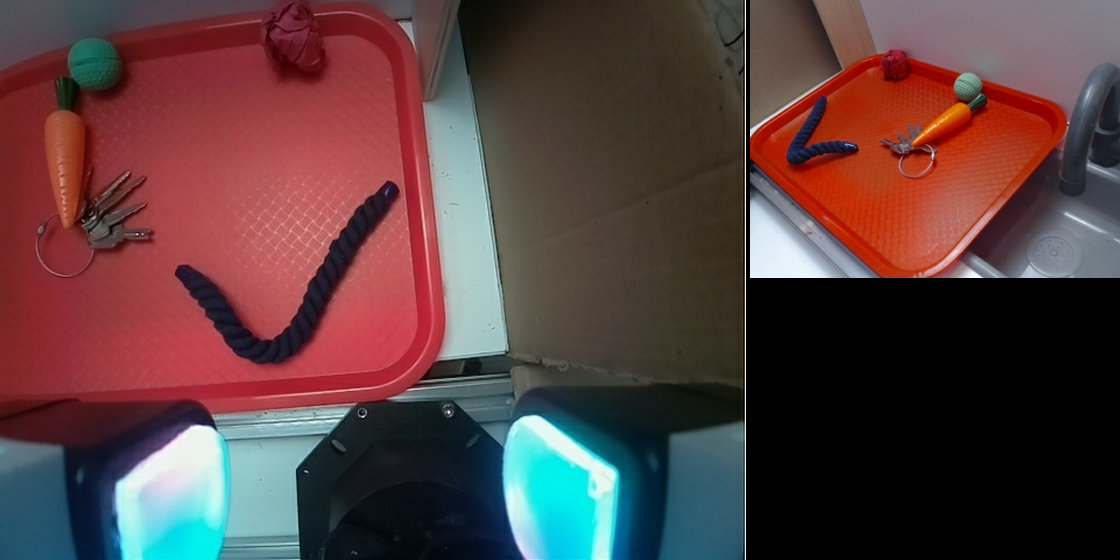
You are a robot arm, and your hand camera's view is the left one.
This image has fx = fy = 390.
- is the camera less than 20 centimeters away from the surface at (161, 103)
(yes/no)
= No
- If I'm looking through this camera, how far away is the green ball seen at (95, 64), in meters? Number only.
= 0.285
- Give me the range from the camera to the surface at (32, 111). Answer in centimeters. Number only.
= 31.1
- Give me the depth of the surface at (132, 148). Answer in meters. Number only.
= 0.307
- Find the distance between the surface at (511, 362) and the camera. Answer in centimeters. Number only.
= 29.1
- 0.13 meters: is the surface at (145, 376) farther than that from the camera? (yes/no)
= Yes
